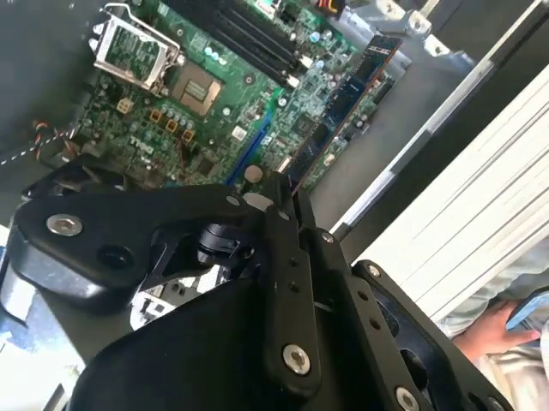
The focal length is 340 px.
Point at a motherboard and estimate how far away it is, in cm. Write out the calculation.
Location: (229, 93)
Edge pixels: (91, 95), (383, 95)
Span in pixels = 383 − 91 = 292 px
Actual span ≈ 29.1 cm
Depth = focal length × actual span / span in pixels = 340 × 29.1 / 292 = 33.9 cm
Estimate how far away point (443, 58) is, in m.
0.206
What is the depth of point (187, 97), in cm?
33.5
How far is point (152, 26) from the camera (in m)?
0.308
